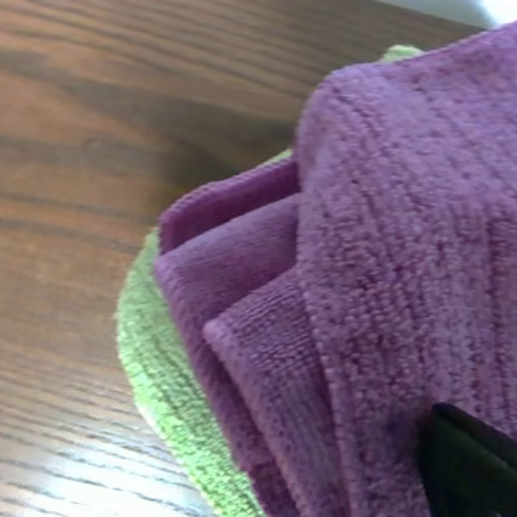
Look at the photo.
<question>need to line the fingers up with the cloth at (434, 275), which way, left or right?</question>
<answer>Right.</answer>
<question>What is the up/down distance the TCP must travel in the tool frame to align with the cloth at (434, 275)? No need to be exact.</question>
<answer>Up by 27 mm.</answer>
